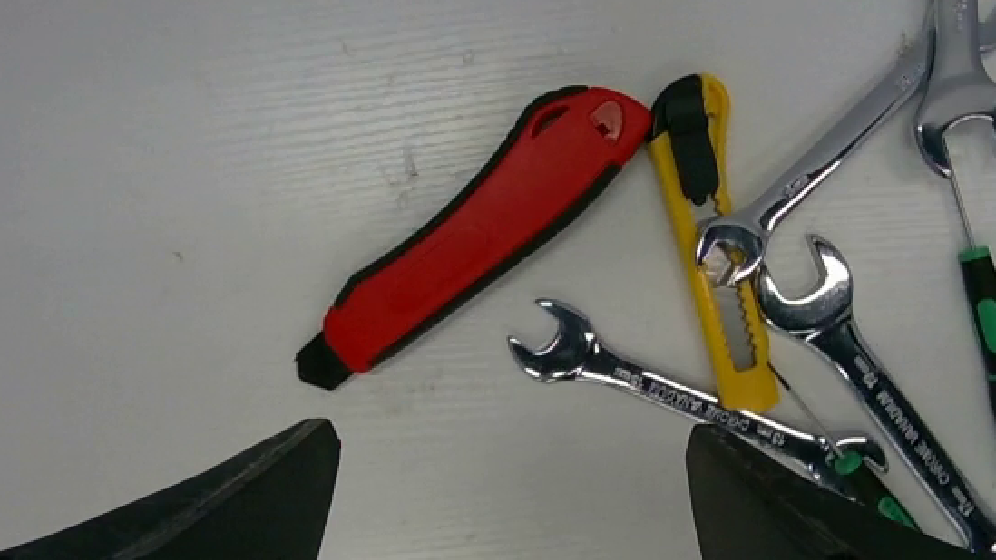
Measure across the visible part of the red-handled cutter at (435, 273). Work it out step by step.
True size ≈ 15.3 cm
Edges: (320, 385), (621, 94)
Apparent size = √((621 − 320)² + (385 − 94)²) = 419 px
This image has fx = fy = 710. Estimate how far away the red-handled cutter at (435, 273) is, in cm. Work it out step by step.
Depth = focal length × true size ÷ apparent size = 710 × 15.3 ÷ 419 = 25.9 cm
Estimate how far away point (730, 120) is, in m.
0.263
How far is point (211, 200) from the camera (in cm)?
26.7
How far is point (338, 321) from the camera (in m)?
0.259
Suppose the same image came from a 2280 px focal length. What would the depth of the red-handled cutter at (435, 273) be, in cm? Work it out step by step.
Depth = focal length × true size ÷ apparent size = 2280 × 15.3 ÷ 419 = 83.3 cm
